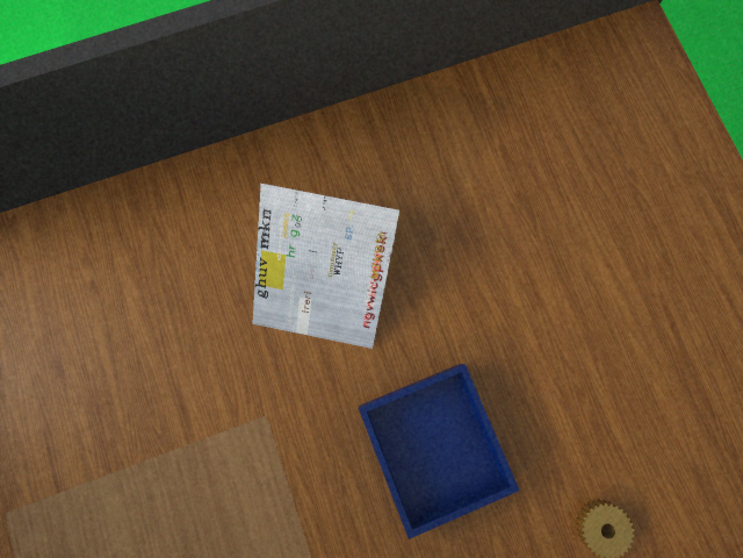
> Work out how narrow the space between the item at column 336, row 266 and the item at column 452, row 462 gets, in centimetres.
5.1cm.
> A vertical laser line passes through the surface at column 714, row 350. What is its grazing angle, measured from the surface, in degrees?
90 deg.
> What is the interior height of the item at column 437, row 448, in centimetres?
2.9cm.
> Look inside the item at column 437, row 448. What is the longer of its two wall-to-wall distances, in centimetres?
11.8cm.
